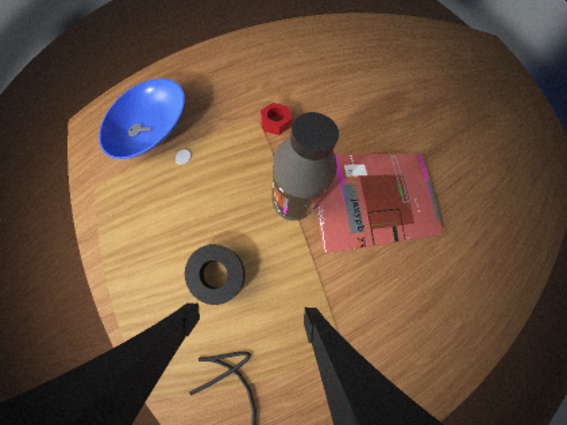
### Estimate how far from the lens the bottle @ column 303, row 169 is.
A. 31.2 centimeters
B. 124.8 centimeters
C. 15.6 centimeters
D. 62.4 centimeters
C

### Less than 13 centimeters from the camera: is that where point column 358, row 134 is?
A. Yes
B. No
B

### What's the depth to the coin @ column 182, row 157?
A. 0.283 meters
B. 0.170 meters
A

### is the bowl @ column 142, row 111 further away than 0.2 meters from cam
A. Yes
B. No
A

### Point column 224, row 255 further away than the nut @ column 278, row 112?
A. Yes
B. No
B

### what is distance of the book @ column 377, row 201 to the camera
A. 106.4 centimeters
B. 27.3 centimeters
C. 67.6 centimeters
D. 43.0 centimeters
B

